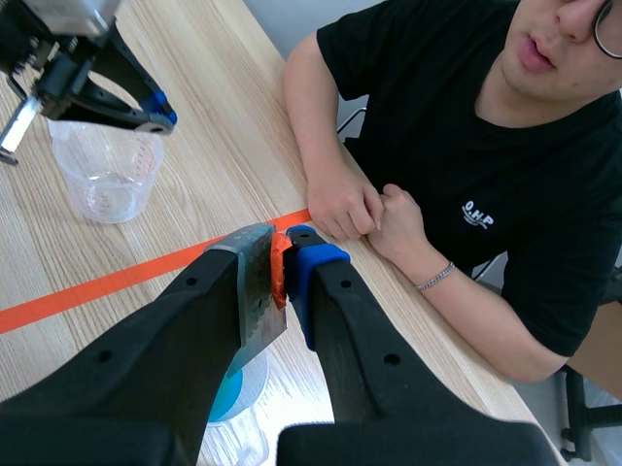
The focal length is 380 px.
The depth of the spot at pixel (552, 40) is 36.8 cm.
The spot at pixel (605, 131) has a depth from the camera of 47.8 cm.
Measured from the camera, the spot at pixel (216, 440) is 35.5 cm away.
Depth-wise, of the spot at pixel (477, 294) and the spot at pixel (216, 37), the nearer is the spot at pixel (477, 294).
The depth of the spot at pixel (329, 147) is 56.6 cm.
